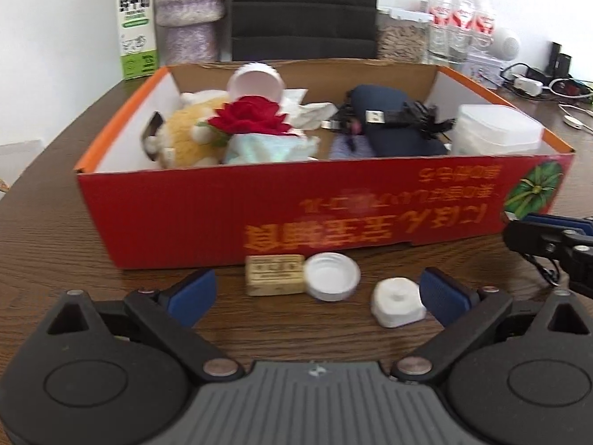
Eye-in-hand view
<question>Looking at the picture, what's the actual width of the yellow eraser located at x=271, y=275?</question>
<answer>3.1 centimetres</answer>
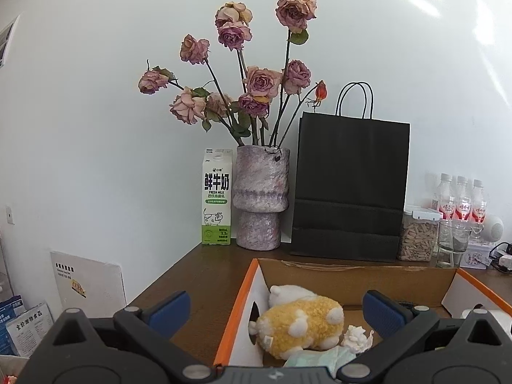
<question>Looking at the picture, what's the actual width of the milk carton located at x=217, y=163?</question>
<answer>6.8 centimetres</answer>
